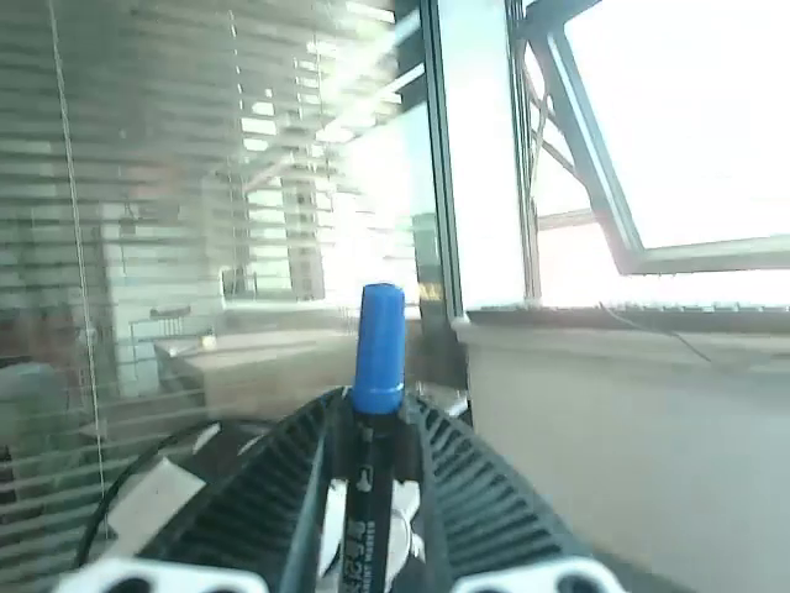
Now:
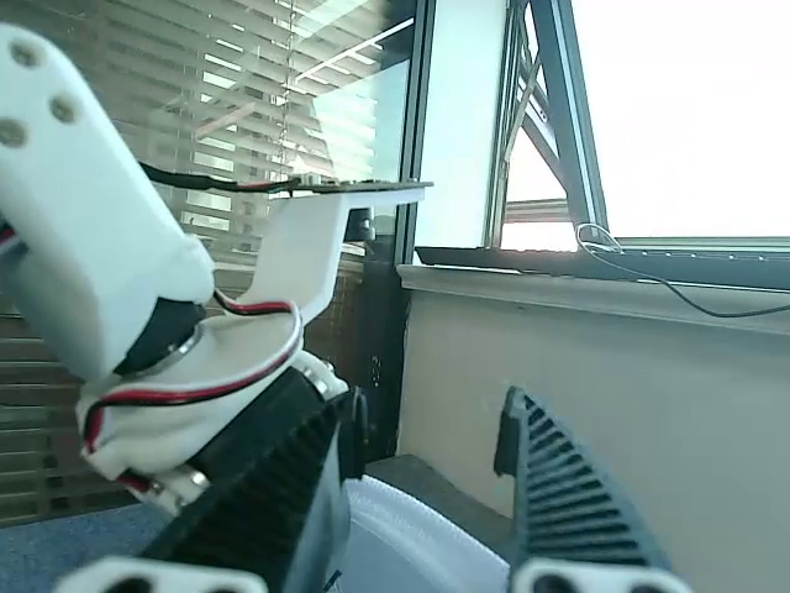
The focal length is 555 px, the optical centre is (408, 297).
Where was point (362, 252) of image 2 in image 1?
[418, 316]
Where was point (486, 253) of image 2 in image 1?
[524, 314]
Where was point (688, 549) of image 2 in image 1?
[745, 556]
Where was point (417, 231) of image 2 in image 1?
[462, 284]
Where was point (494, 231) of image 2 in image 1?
[532, 266]
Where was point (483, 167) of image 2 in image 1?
[511, 210]
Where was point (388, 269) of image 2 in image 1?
[442, 324]
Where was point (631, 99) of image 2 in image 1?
[639, 122]
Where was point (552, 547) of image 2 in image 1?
on the gripper
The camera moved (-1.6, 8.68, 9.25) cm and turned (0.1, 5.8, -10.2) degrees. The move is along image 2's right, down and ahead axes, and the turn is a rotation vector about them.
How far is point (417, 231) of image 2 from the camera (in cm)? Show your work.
Match in image 1: (462, 284)
Lens distortion: small
Corrected for the turn = (462, 284) rotated by (-0.1, -5.8, 10.2) degrees = (407, 290)
Shift in y = 290 - 231 = 59 px
Pixels from centre = 290 - 297 = -7 px
Depth = (focal length * move down - pixels from centre * move ahead) / shift = (555 * 8.68 - (-7) * 9.25) / 59 = (4817.4 - (-64.75)) / 59 = 4882.15 / 59 = 82.7 cm
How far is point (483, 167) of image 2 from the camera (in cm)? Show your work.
Match in image 1: (511, 210)
Lens distortion: small
Corrected for the turn = (511, 210) rotated by (-0.1, -5.8, 10.2) degrees = (467, 227)
Shift in y = 227 - 167 = 60 px
Pixels from centre = 227 - 297 = -70 px
Depth = (focal length * move down - pixels from centre * move ahead) / shift = (555 * 8.68 - (-70) * 9.25) / 60 = (4817.4 - (-647.5)) / 60 = 5464.9 / 60 = 91.1 cm
